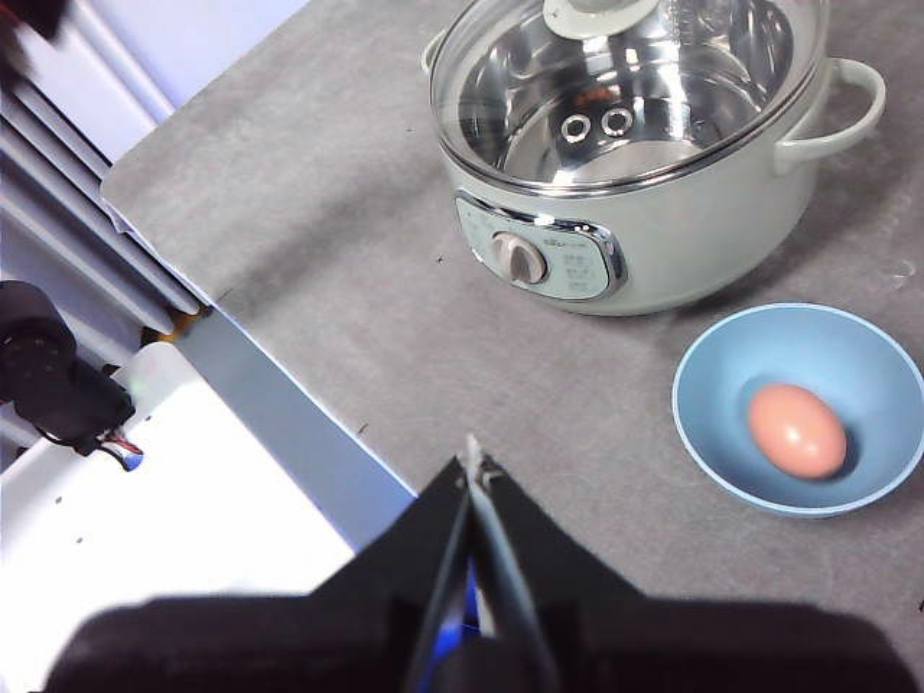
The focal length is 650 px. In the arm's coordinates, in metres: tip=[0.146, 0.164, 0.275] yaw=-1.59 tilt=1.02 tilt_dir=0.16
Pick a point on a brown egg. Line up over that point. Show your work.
Brown egg: pixel (797, 429)
Where the gripper would land: (603, 686)
Error right in the picture ≈ 0.121 m
Error up in the picture ≈ 0.115 m
Picture right, in the arm's axes = (cos(yaw), sin(yaw)) = (cos(-1.59), sin(-1.59)) = (-0.019, -1.000)
Picture up, in the arm's axes = (-sin(yaw), cos(yaw)) = (1.000, -0.019)
Move = error right * picture right + error up * picture up = 0.121 * (-0.019, -1.000) + 0.115 * (1.000, -0.019) = (0.113, -0.123) m
New position = tip + move = (0.146, 0.164) + (0.113, -0.123) = (0.259, 0.041) m
Distance to move = sqrt(0.113^2 + (-0.123)^2) = 0.167 m
Lined up before the move (within 0.02 m)? 0.167 >= 0.02, so no
